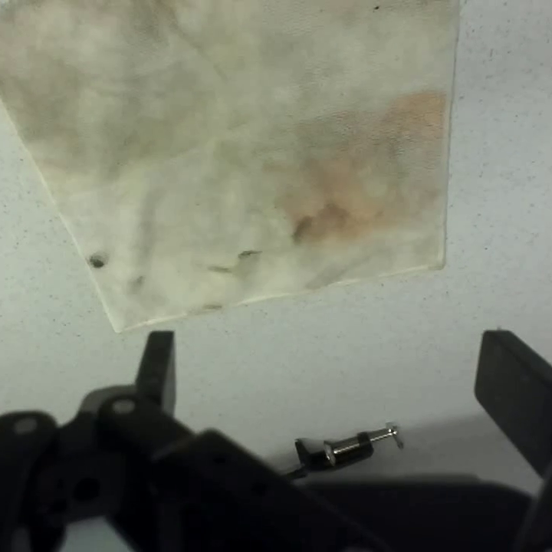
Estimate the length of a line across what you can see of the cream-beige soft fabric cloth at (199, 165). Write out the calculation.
True span ≈ 29.6 cm
Edges: (37, 165), (446, 165)
Span in pixels = 446 - 37 = 409 px
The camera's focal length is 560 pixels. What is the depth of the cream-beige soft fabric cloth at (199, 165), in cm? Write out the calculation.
Distance from the camera = focal length * true span / span in pixels = 560 * 29.6 / 409 = 40.5 cm
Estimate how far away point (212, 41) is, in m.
0.35
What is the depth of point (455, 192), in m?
0.43
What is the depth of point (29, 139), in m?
0.39
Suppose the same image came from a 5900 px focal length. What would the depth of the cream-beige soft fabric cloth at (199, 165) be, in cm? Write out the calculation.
Distance from the camera = focal length * true span / span in pixels = 5900 * 29.6 / 409 = 427.0 cm
